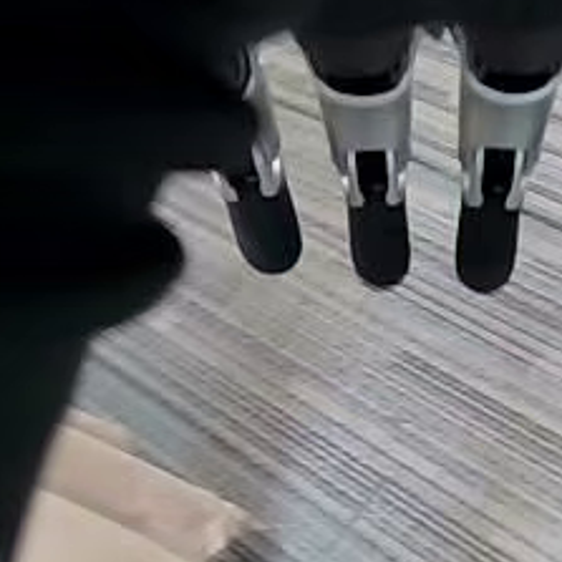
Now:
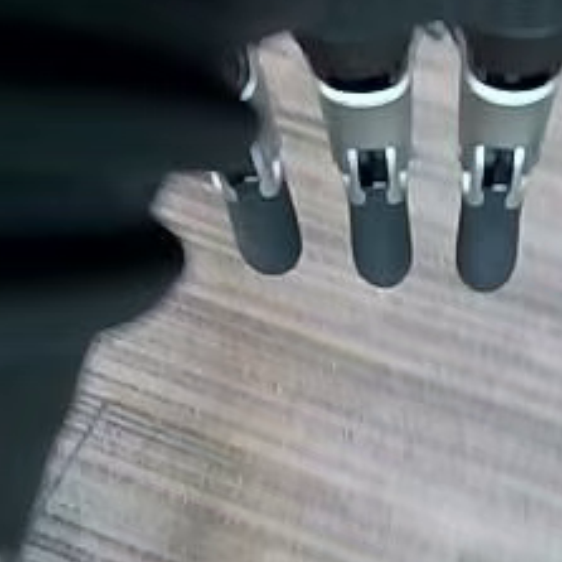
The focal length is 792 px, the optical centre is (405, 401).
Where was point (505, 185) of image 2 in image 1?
on the gripper
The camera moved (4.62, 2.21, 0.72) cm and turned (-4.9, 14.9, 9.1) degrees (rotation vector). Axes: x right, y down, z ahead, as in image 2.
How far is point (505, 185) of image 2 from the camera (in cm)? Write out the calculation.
Match in image 1: it moves with the camera, so can't triangulate
Depth by eye ≈ 16.0 cm
